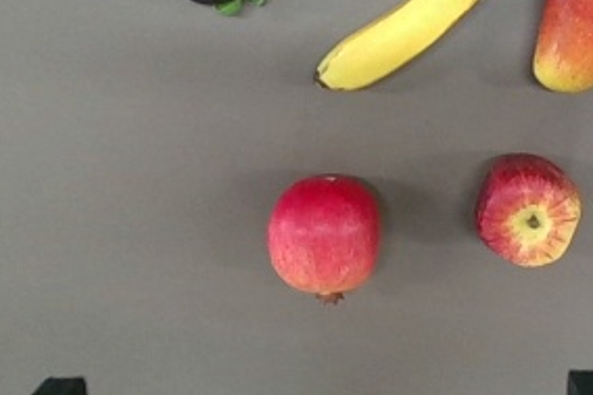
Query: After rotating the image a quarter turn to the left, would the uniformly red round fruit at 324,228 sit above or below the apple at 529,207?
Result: Below
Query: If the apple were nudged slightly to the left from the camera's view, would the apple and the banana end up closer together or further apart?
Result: Closer together
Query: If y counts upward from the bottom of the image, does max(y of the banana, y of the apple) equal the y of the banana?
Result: Yes
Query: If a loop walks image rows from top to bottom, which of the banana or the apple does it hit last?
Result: The apple
